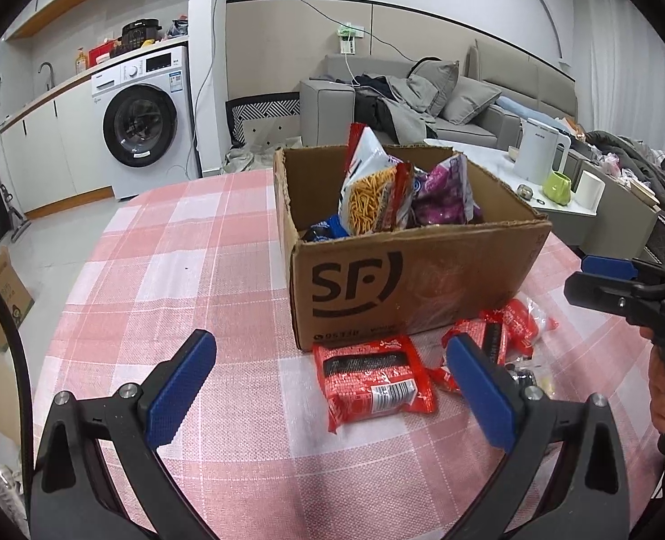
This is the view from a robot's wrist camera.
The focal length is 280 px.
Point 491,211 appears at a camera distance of 31 centimetres.
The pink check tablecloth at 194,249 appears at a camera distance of 39 centimetres.
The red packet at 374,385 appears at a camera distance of 21 centimetres.
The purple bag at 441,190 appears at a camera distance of 24 centimetres.
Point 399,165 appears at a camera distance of 18 centimetres.
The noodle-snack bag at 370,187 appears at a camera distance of 21 centimetres.
